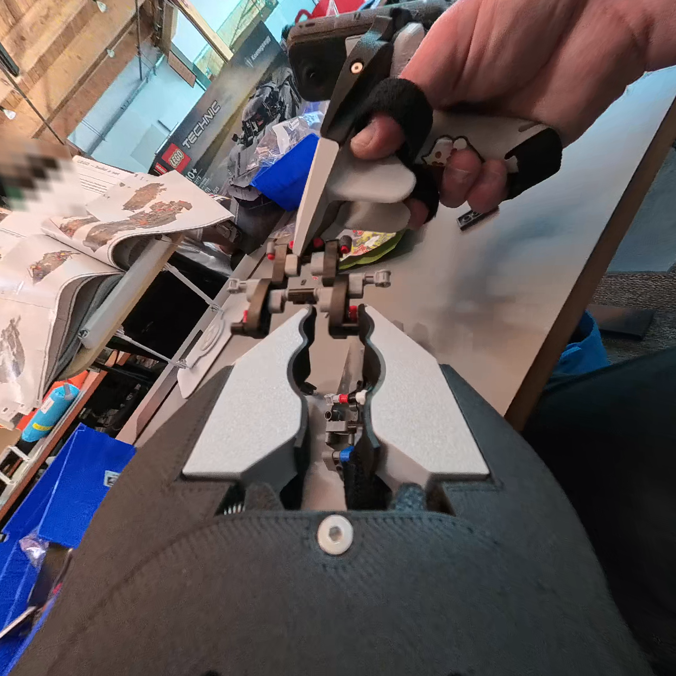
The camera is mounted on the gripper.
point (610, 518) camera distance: 21.5 cm.
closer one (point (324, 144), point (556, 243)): Point (324, 144).
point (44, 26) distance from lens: 370.7 cm.
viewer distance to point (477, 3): 12.8 cm.
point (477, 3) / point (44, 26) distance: 658.8 cm.
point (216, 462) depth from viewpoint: 6.5 cm.
